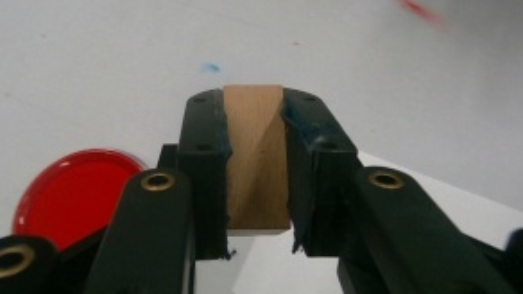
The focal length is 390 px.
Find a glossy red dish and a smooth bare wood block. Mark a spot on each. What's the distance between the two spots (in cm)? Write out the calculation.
Glossy red dish: at (72, 196), depth ≈ 20.8 cm
Smooth bare wood block: at (257, 153), depth ≈ 10.0 cm
Offset in the image plane ≈ 9.5 cm
Depth offset = 20.8 − 10.0 = 10.8 cm
Straight-line distance = √(offset in the image plane² + depth offset²) = √(9.5² + 10.8²) = 14.4 cm
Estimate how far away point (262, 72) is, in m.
0.255
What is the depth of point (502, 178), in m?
0.211
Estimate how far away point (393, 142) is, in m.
0.225
